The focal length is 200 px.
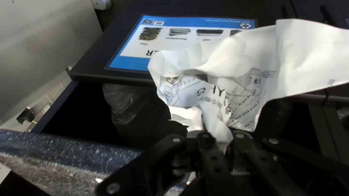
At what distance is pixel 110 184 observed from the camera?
8.6cm

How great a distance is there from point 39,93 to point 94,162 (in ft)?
2.077

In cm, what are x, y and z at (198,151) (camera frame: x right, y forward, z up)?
(1.3, 10.9, -2.9)

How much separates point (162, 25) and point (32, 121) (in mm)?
579

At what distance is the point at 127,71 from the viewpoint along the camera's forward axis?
383 mm

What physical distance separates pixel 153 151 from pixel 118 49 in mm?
368

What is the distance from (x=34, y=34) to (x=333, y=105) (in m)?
0.853

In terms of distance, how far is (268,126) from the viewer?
426mm

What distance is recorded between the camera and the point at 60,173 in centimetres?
25.4

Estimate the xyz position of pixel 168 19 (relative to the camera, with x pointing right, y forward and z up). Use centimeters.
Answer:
(-1.4, 51.4, 19.9)

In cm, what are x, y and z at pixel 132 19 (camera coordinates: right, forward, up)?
(-10.8, 52.8, 20.3)

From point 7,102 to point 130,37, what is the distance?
1.540 feet

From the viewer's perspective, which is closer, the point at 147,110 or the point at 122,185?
the point at 122,185

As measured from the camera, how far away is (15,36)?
63.6 cm

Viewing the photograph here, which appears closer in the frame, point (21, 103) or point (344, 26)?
point (344, 26)

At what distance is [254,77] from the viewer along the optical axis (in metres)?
0.147

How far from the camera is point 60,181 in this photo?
0.908ft

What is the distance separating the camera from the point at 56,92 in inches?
31.98

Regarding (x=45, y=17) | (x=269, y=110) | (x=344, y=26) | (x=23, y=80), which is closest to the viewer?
(x=269, y=110)

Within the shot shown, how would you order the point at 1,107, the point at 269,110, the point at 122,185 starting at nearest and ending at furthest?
the point at 122,185 < the point at 269,110 < the point at 1,107

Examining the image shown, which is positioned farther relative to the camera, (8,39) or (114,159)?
(8,39)

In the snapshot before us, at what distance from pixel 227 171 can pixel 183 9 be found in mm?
537

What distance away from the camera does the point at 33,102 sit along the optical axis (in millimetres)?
716
